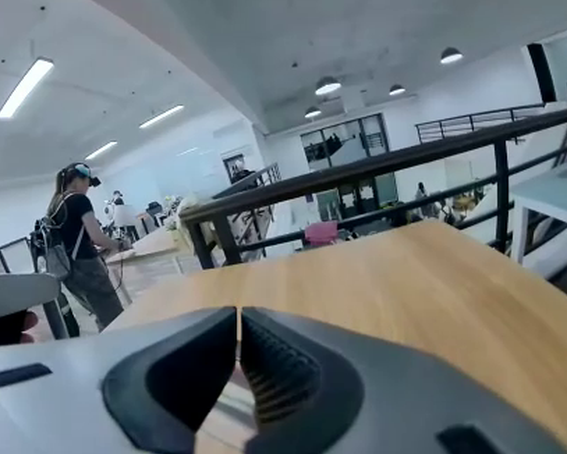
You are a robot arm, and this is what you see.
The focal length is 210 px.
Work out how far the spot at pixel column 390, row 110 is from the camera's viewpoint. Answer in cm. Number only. 613.2
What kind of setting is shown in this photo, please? A large indoor workspace with railings
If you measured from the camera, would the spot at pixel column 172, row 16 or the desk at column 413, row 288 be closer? desk at column 413, row 288
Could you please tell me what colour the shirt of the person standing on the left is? The person's shirt is black.
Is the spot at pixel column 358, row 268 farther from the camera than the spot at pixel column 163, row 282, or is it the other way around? spot at pixel column 163, row 282
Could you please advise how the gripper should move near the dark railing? Move slowly and avoid bumping it
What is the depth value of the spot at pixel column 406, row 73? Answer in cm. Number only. 523.1
